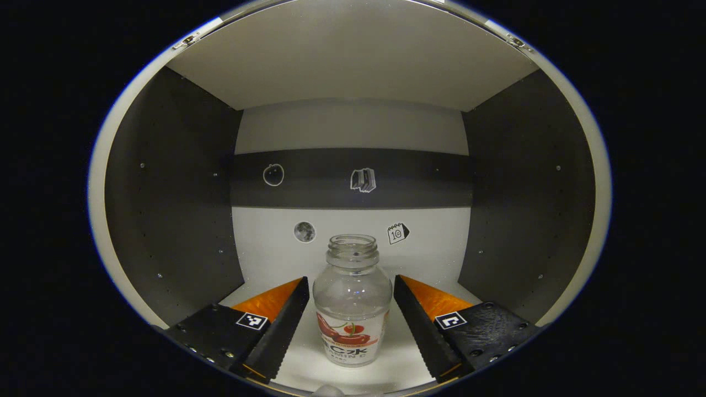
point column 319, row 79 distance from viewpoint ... 0.205 m.
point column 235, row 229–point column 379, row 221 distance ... 0.275 m.
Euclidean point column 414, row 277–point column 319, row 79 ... 0.430 m.
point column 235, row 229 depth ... 0.287 m.
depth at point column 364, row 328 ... 0.102 m.
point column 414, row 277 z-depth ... 0.311 m.
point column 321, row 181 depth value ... 0.288 m.
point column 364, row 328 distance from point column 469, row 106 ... 0.413 m.
